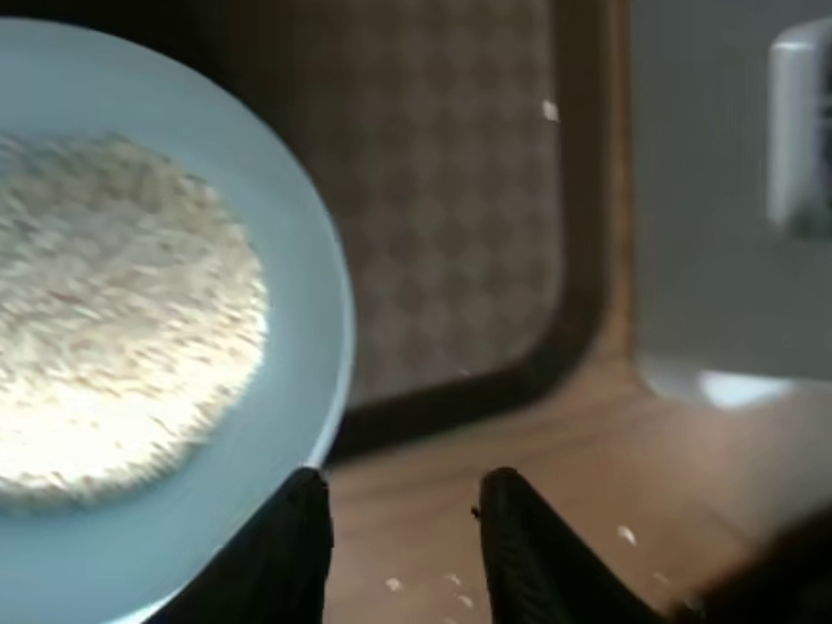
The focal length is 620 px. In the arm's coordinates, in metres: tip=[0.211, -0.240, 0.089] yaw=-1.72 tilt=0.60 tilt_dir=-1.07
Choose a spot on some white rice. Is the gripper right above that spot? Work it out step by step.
White rice: pixel (58, 296)
Going straight down, the gripper lands at: (244, 374)
Error right in the image: about -0.045 m
Error up in the image: about 0.023 m
Image right, in the arm's axes = (cos(yaw), sin(yaw)) = (cos(-1.72), sin(-1.72)) = (-0.149, -0.989)
Image up, in the arm's axes = (-sin(yaw), cos(yaw)) = (0.989, -0.149)
Move = error right * image right + error up * image up = -0.045 * (-0.149, -0.989) + 0.023 * (0.989, -0.149) = (0.029, 0.041) m
New position = tip + move = (0.211, -0.240) + (0.029, 0.041) = (0.240, -0.199) m
Distance to move = sqrt(0.029^2 + 0.041^2) = 0.050 m
Lined up (within 0.02 m)? 0.050 >= 0.02, so no
